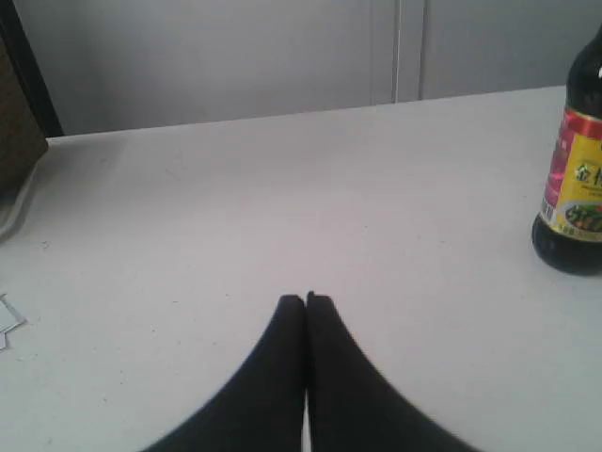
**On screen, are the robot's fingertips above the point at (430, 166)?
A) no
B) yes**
A)

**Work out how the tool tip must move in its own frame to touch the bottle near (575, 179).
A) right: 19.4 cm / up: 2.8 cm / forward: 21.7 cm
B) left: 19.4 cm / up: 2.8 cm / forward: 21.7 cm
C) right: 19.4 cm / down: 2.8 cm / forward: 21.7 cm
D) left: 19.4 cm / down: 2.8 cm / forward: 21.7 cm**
C)

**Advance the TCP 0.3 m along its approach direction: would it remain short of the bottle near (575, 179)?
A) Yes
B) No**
B)

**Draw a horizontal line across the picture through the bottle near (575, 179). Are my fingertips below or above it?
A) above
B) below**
B)

